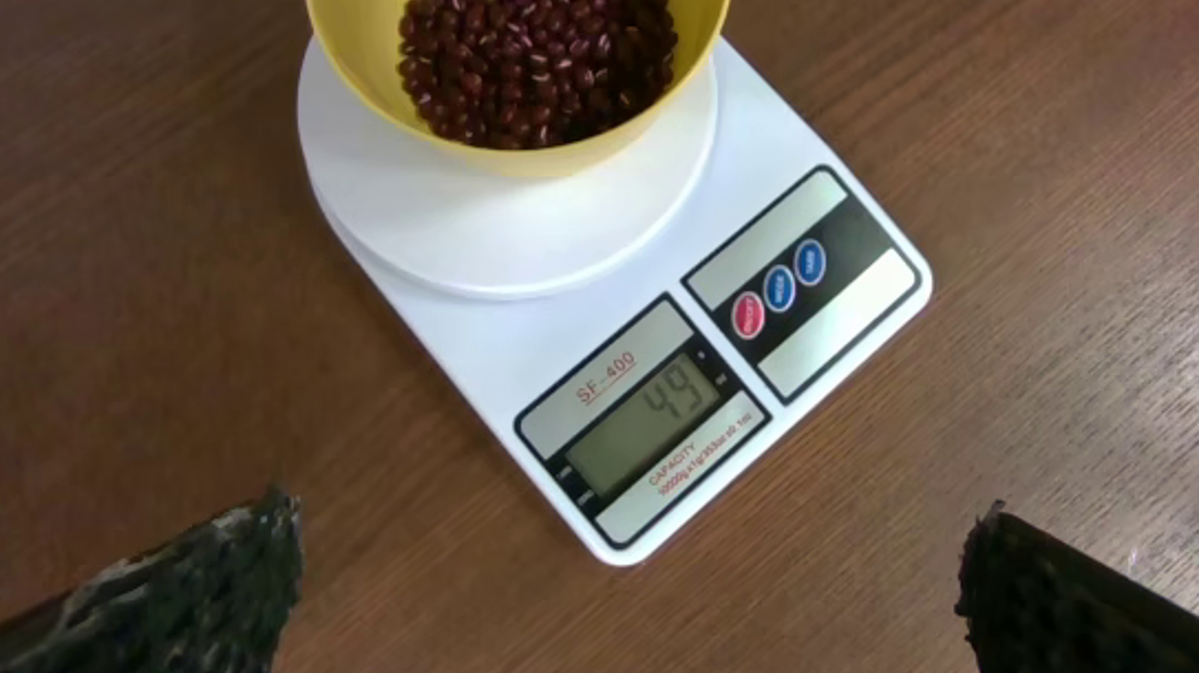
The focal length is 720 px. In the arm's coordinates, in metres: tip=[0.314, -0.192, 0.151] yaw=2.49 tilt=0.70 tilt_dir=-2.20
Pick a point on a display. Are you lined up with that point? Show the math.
Display: at (630, 438)
Spot straight below the gripper: (647, 503)
Offset right in the image: about -0.006 m
Offset up in the image: about 0.022 m
Image right, in the arm's axes = (cos(yaw), sin(yaw)) = (cos(2.49), sin(2.49)) = (-0.795, 0.606)
Image up, in the arm's axes = (-sin(yaw), cos(yaw)) = (-0.606, -0.795)
Move = offset right * image right + offset up * image up = -0.006 * (-0.795, 0.606) + 0.022 * (-0.606, -0.795) = (-0.009, -0.021) m
New position = tip + move = (0.314, -0.192) + (-0.009, -0.021) = (0.305, -0.213) m
Distance to move = sqrt((-0.009)^2 + (-0.021)^2) = 0.023 m
Lined up (within 0.02 m)? 0.023 >= 0.02, so no
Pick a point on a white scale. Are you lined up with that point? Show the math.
White scale: at (645, 301)
Spot straight below the gripper: (647, 503)
Offset right in the image: about 0.000 m
Offset up in the image: about 0.066 m
Image right, in the arm's axes = (cos(yaw), sin(yaw)) = (cos(2.49), sin(2.49)) = (-0.795, 0.606)
Image up, in the arm's axes = (-sin(yaw), cos(yaw)) = (-0.606, -0.795)
Move = offset right * image right + offset up * image up = 0.000 * (-0.795, 0.606) + 0.066 * (-0.606, -0.795) = (-0.040, -0.052) m
New position = tip + move = (0.314, -0.192) + (-0.040, -0.052) = (0.274, -0.244) m
Distance to move = sqrt((-0.040)^2 + (-0.052)^2) = 0.066 m
Lined up (within 0.02 m)? 0.066 >= 0.02, so no
